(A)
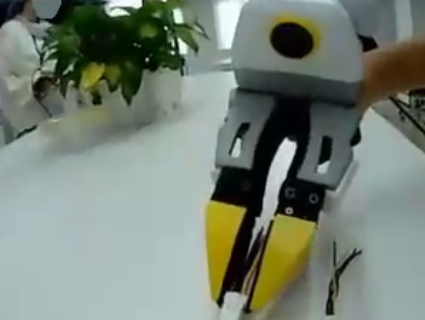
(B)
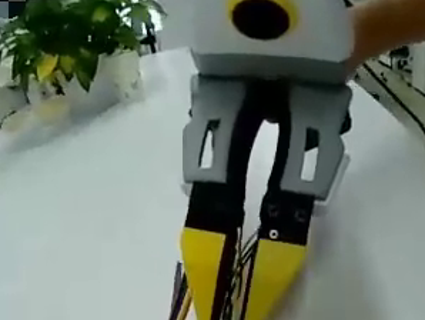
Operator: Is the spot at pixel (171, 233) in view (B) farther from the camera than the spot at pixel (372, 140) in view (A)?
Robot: No
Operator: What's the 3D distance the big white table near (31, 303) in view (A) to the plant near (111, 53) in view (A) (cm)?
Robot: 51.5
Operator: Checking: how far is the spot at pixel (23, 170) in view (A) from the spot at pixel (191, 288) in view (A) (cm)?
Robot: 53.6
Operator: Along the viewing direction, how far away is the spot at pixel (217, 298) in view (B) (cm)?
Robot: 12.5
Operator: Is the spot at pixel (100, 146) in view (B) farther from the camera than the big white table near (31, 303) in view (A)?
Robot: Yes
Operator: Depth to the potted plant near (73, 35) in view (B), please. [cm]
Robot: 53.8
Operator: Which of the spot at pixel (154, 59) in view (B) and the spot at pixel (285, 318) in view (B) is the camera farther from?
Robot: spot at pixel (154, 59) in view (B)
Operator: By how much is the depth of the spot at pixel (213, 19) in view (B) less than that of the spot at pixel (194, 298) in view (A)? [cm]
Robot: 6.7
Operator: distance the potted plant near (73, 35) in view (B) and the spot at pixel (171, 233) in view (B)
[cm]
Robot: 51.7
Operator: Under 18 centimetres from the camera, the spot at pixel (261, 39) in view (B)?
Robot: Yes
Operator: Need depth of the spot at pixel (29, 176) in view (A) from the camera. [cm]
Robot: 50.7
